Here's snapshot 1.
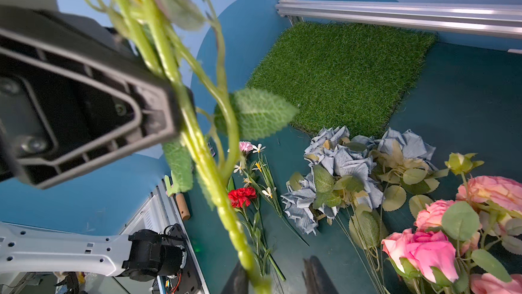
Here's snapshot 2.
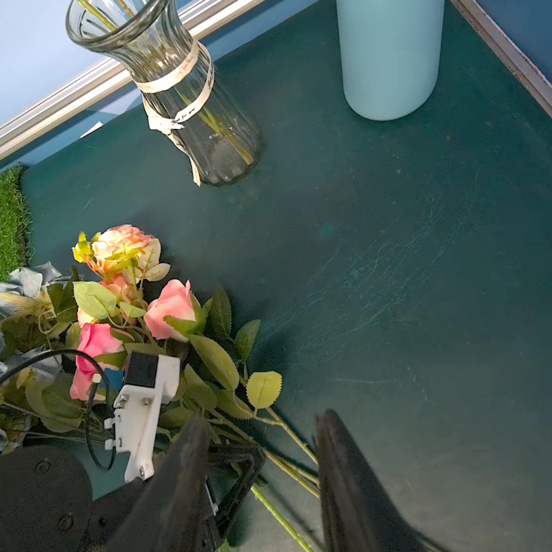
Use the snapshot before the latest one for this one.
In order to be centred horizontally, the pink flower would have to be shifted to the left.
